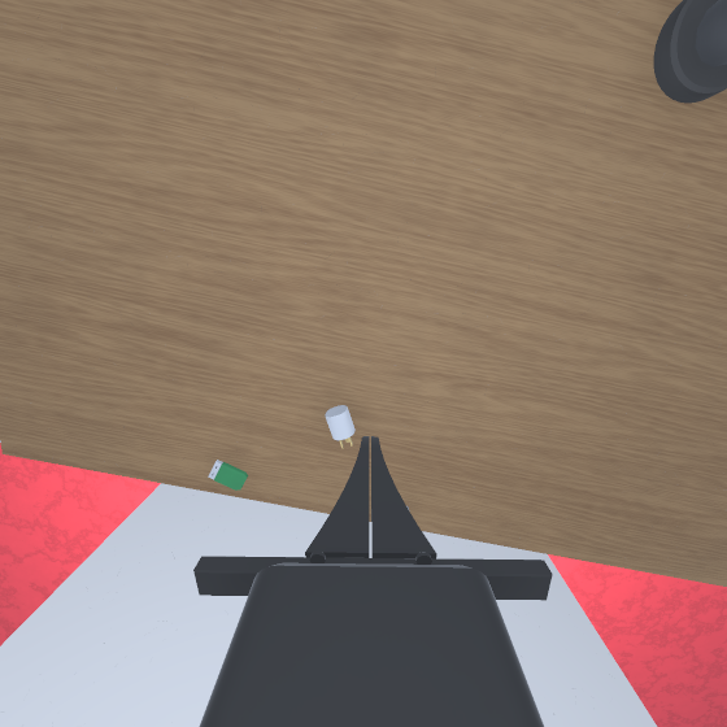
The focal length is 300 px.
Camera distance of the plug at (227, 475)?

43 centimeters.

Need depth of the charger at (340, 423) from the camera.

38 centimeters.

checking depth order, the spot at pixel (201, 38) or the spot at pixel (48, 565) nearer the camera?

The spot at pixel (201, 38).

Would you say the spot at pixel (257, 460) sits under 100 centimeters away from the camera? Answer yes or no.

Yes.

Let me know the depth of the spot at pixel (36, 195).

33 centimeters.

